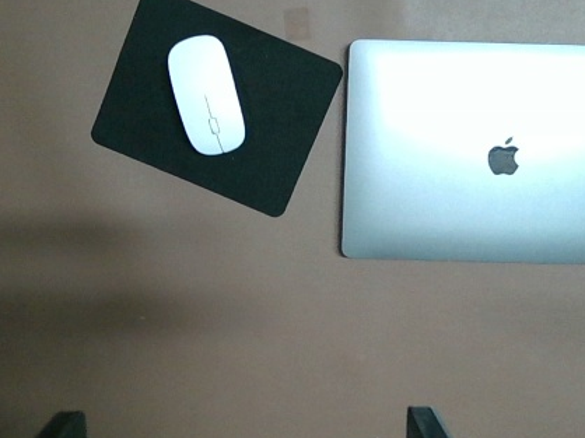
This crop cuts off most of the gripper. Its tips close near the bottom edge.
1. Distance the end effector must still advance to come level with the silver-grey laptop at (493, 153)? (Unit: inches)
14.4
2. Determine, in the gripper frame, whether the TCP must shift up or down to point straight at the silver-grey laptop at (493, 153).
up
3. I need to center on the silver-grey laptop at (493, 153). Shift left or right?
right
